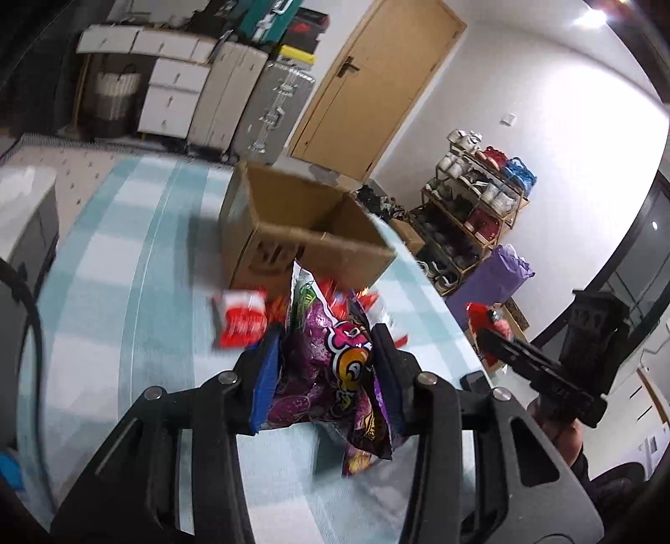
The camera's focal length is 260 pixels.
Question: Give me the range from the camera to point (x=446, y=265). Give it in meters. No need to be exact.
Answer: 1.7 meters

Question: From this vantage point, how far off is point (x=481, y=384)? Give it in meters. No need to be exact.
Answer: 0.4 meters

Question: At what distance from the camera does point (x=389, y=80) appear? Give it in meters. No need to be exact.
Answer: 1.9 meters

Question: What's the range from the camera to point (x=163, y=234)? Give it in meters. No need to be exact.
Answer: 0.3 meters

